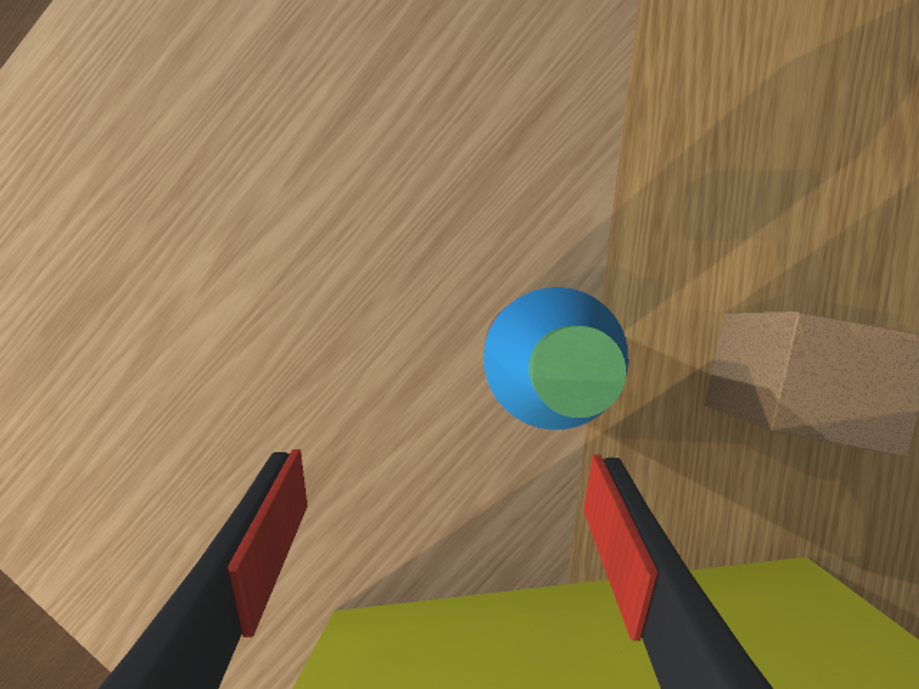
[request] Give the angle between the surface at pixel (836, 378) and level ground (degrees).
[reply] 0 degrees
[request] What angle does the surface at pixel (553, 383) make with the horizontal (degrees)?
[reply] 0 degrees
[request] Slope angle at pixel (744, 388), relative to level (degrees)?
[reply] 90 degrees
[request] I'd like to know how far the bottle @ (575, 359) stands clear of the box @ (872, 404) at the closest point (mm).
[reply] 91 mm
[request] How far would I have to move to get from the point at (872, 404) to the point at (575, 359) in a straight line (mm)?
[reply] 195 mm
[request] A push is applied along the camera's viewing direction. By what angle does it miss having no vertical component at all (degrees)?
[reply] 85 degrees
